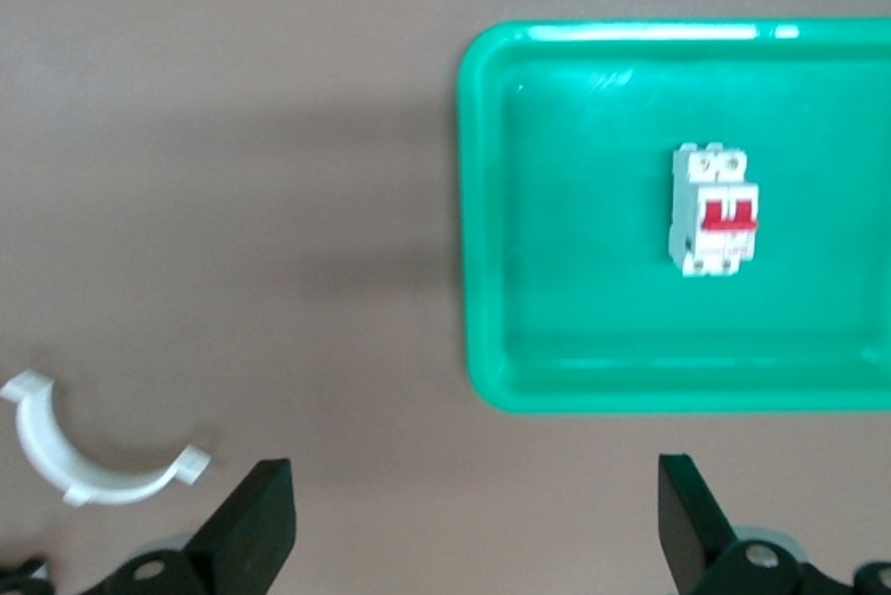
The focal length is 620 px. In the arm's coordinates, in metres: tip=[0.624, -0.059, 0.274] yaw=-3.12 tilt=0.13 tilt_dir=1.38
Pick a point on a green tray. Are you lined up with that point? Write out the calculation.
Green tray: at (859, 117)
Where the gripper would land: (508, 230)
Error right in the image ≈ 0.236 m
Error up in the image ≈ 0.076 m
Image right, in the arm's axes = (cos(yaw), sin(yaw)) = (cos(-3.12), sin(-3.12)) = (-1.000, -0.022)
Image up, in the arm's axes = (-sin(yaw), cos(yaw)) = (0.022, -1.000)
Move = error right * image right + error up * image up = 0.236 * (-1.000, -0.022) + 0.076 * (0.022, -1.000) = (-0.234, -0.081) m
Target = tip + move = (0.624, -0.059) + (-0.234, -0.081) = (0.390, -0.140) m
Distance to move = sqrt((-0.234)^2 + (-0.081)^2) = 0.248 m
Lined up (within 0.02 m)? 0.248 >= 0.02, so no
